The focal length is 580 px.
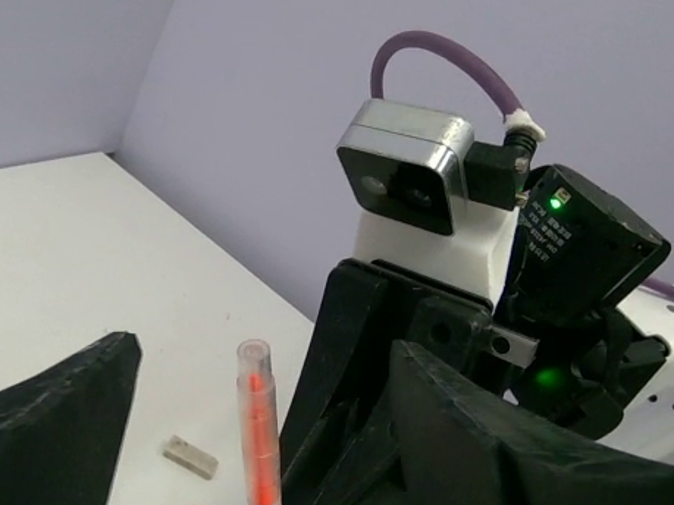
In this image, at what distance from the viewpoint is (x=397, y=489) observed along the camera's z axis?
0.663ft

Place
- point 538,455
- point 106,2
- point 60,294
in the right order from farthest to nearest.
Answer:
point 106,2 → point 60,294 → point 538,455

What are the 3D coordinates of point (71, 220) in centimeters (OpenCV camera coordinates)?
(-35.6, -4.3, 74.6)

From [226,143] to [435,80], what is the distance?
0.324 m

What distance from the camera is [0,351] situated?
529 mm

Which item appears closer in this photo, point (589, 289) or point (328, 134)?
point (589, 289)

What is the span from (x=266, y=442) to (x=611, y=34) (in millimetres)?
682

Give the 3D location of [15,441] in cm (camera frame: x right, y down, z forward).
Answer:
(-4.6, 2.7, 7.7)

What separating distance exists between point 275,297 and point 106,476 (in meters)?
0.748

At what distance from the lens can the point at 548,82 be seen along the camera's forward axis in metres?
0.715

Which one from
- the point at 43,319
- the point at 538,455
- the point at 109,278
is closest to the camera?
the point at 538,455

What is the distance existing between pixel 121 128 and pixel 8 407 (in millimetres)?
934

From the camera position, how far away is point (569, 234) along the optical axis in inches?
9.90

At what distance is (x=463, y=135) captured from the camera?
19.0 cm

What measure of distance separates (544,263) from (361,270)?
92 mm

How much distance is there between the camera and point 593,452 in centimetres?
7.8

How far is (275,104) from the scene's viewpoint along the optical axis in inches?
33.27

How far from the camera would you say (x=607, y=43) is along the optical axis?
684 mm

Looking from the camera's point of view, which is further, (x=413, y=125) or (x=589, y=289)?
(x=589, y=289)

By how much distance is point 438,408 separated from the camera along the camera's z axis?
99 mm

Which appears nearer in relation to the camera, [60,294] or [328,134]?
[60,294]

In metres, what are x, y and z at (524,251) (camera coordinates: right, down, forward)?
(0.082, 0.000, 0.261)

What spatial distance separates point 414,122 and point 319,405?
0.332ft
